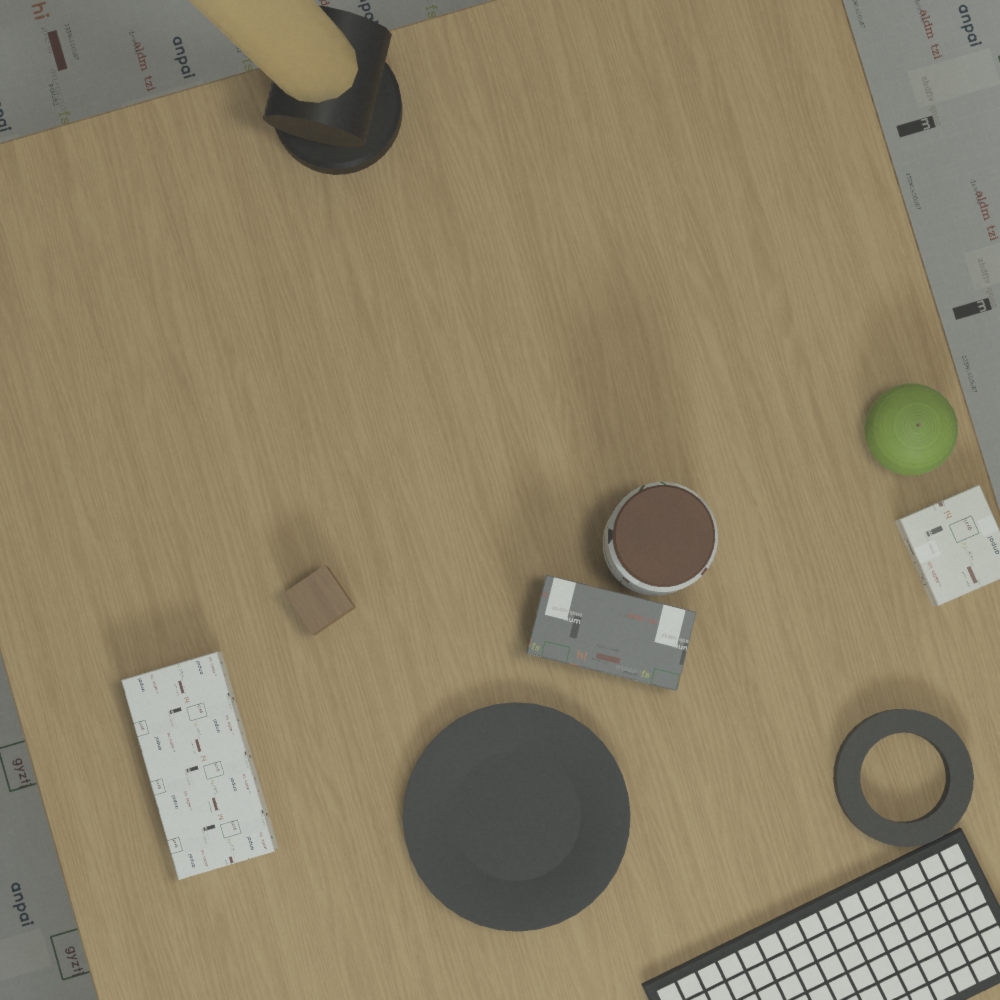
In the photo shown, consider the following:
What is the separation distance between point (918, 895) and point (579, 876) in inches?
11.24

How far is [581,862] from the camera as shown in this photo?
2164 millimetres

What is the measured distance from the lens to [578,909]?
2.154 m

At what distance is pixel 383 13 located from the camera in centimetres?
317.4

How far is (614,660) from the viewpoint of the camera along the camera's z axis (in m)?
2.113

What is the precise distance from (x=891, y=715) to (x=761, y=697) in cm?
11.1

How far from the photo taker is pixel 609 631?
2115 mm

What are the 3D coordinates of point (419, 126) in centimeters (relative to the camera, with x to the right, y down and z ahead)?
(-7.0, -32.3, 221.5)

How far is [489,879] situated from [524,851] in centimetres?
3.8

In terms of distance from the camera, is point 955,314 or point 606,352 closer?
point 606,352

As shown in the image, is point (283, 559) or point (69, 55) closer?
point (283, 559)

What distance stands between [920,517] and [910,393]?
108mm

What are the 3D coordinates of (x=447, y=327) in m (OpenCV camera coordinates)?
(-0.045, -0.149, 2.204)

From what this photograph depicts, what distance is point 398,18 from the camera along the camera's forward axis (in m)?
3.174

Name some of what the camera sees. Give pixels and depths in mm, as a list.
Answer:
- plate [516,816]: 2172 mm
- box [199,765]: 2141 mm

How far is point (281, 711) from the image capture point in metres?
2.182

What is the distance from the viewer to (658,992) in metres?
2.149
